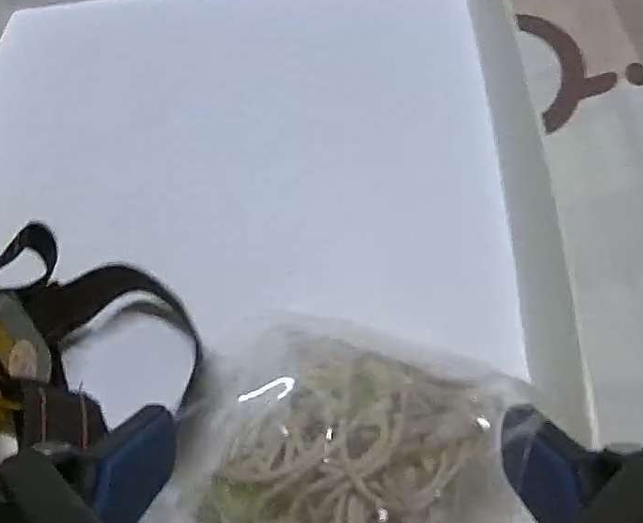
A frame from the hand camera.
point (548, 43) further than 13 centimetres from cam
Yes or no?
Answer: Yes.
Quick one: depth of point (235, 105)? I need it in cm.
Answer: About 30.6 centimetres.
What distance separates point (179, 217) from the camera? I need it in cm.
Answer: About 27.6 centimetres.
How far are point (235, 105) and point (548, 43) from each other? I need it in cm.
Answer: About 14.9 centimetres.
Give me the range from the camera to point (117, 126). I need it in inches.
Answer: About 12.0 inches.
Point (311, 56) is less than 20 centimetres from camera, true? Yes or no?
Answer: No.
